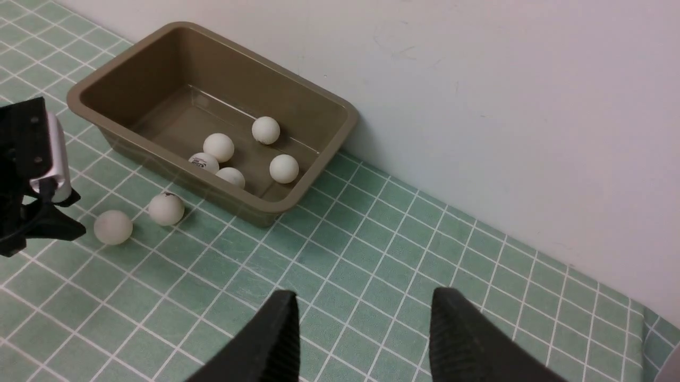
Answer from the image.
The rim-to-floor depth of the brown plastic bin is 0.093 meters.
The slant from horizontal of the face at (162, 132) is 1 deg.
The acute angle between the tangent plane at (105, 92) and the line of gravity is 11 deg.
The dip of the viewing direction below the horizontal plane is 50 deg.
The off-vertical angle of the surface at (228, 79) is 6 deg.
